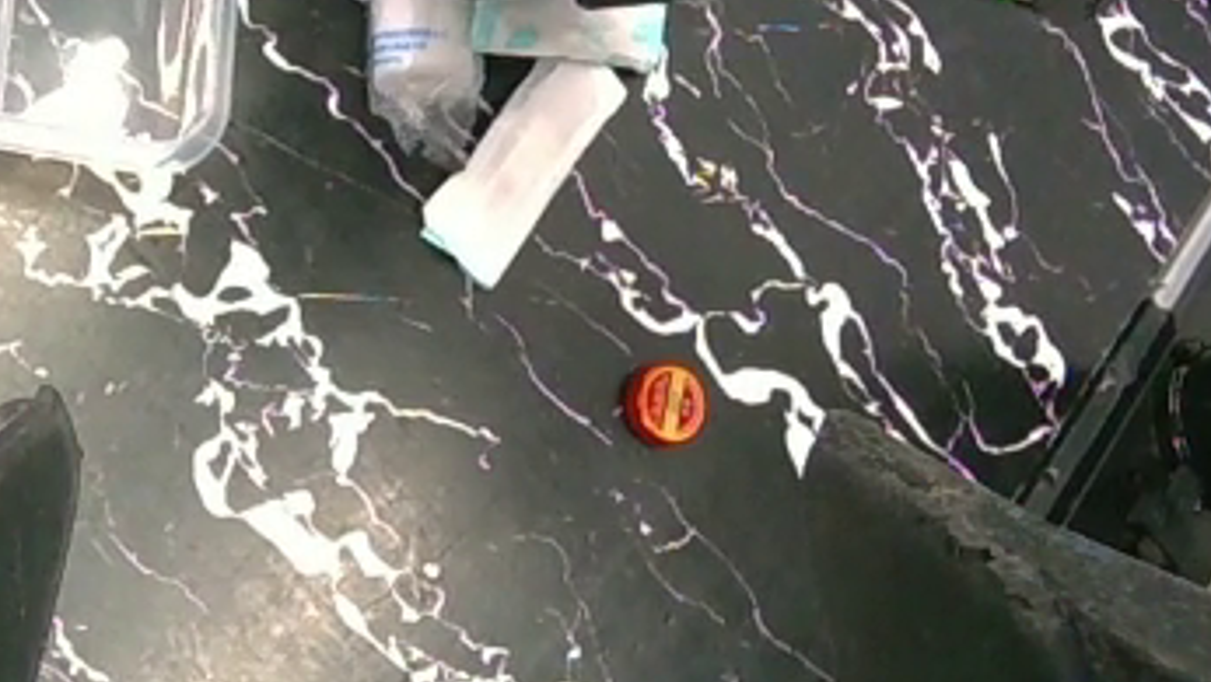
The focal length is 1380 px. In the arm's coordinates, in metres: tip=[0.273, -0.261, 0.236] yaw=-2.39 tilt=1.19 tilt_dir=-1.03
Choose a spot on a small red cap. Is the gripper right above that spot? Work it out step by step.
Small red cap: at (663, 403)
Going straight down, the gripper lands at: (32, 551)
Error right in the picture ≈ 0.182 m
Error up in the picture ≈ 0.051 m
Picture right, in the arm's axes = (cos(yaw), sin(yaw)) = (cos(-2.39), sin(-2.39)) = (-0.731, -0.683)
Picture up, in the arm's axes = (-sin(yaw), cos(yaw)) = (0.683, -0.731)
Move = error right * picture right + error up * picture up = 0.182 * (-0.731, -0.683) + 0.051 * (0.683, -0.731) = (-0.098, -0.162) m
Target = tip + move = (0.273, -0.261) + (-0.098, -0.162) = (0.175, -0.423) m
Length of the move = sqrt((-0.098)^2 + (-0.162)^2) = 0.189 m
Lined up (within 0.02 m)? 0.189 >= 0.02, so no
